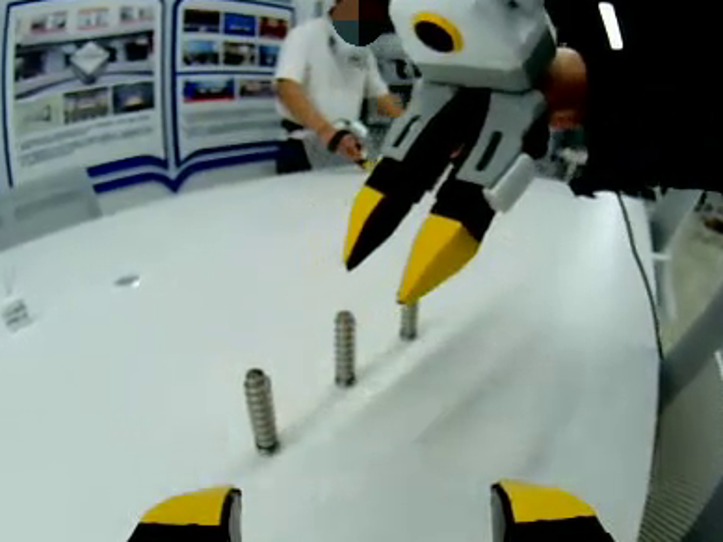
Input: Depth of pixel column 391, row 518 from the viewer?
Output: 7.0 in.
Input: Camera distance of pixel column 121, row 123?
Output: 70.2 in.
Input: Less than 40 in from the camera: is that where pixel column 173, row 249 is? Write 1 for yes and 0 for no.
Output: 1
